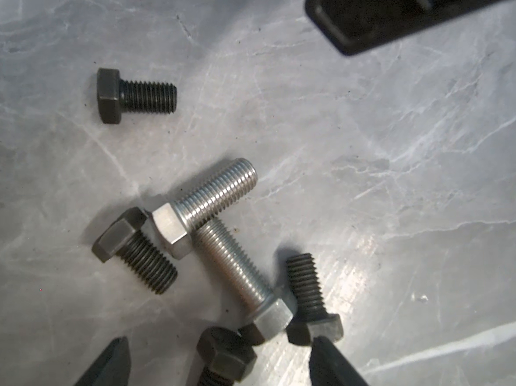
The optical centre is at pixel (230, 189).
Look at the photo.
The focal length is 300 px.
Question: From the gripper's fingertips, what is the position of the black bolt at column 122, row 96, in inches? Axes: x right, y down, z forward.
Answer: [-1.7, -3.4, 1.3]

